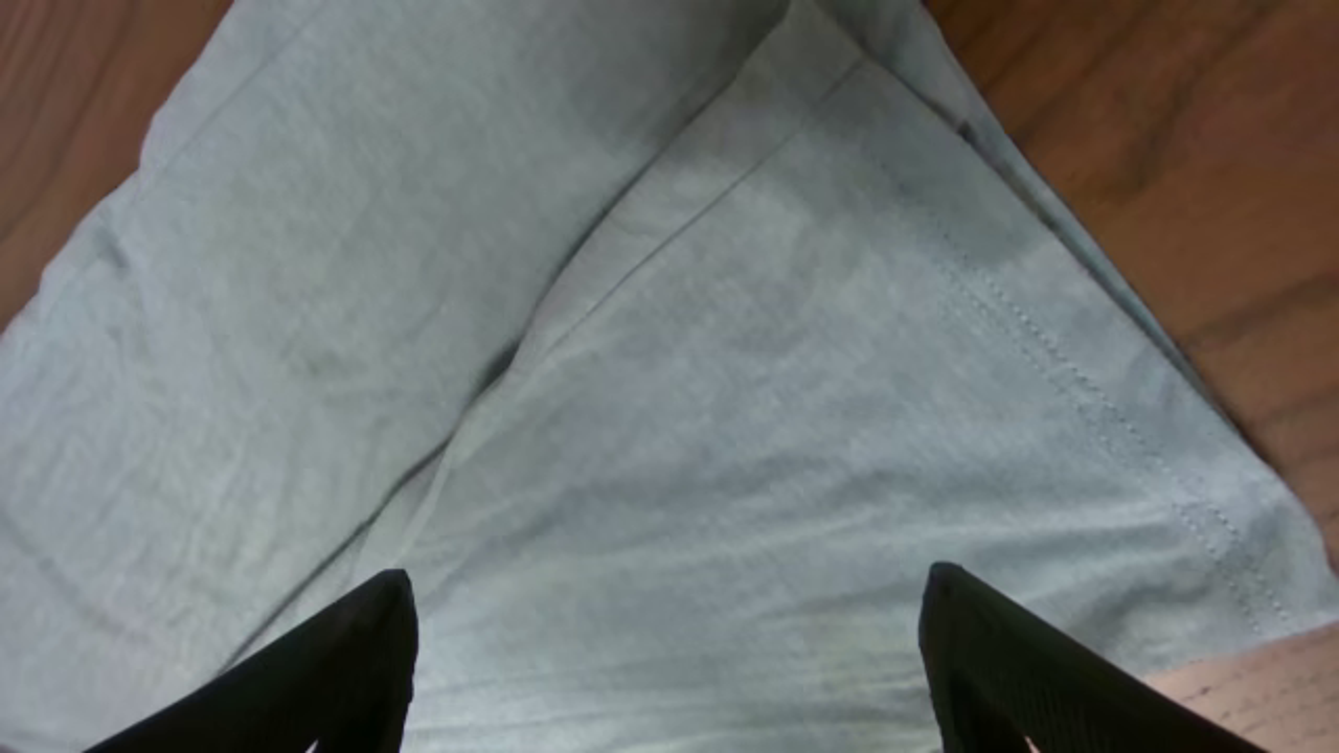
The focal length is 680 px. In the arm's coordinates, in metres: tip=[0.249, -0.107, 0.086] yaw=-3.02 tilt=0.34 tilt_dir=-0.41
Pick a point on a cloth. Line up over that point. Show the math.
Cloth: pixel (833, 390)
Where the gripper would land: (771, 413)
Offset right in the picture ≈ 0.016 m
Offset up in the picture ≈ 0.008 m
Picture right, in the arm's axes = (cos(yaw), sin(yaw)) = (cos(-3.02), sin(-3.02)) = (-0.993, -0.121)
Picture up, in the arm's axes = (-sin(yaw), cos(yaw)) = (0.121, -0.993)
Move = offset right * picture right + offset up * picture up = 0.016 * (-0.993, -0.121) + 0.008 * (0.121, -0.993) = (-0.015, -0.010) m
Target = tip + move = (0.249, -0.107) + (-0.015, -0.010) = (0.234, -0.117) m
Length of the move = sqrt((-0.015)^2 + (-0.010)^2) = 0.018 m
Lined up before the move (within 0.02 m)? 0.018 < 0.02, so yes
